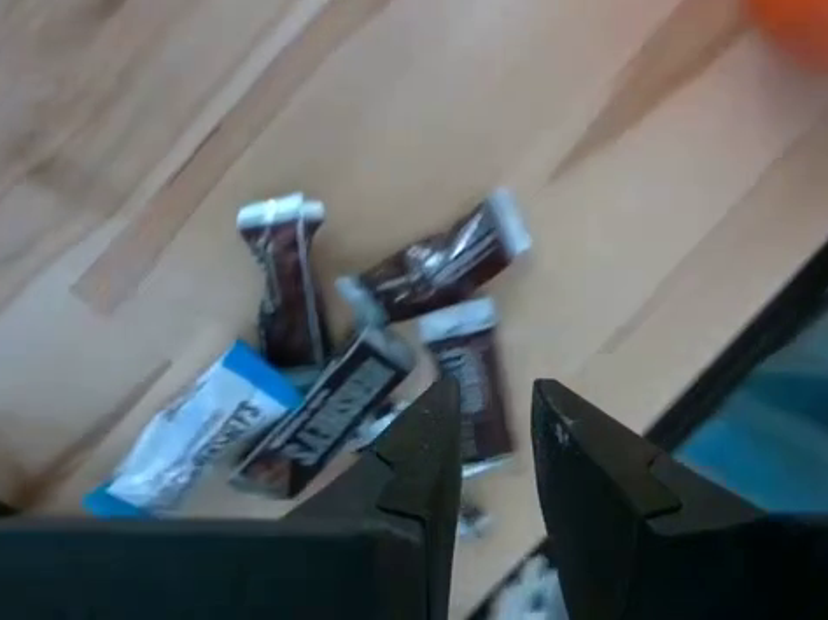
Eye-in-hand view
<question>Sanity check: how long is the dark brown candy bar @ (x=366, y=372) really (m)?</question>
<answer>0.084 m</answer>
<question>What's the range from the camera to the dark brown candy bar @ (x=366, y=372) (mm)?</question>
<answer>224 mm</answer>
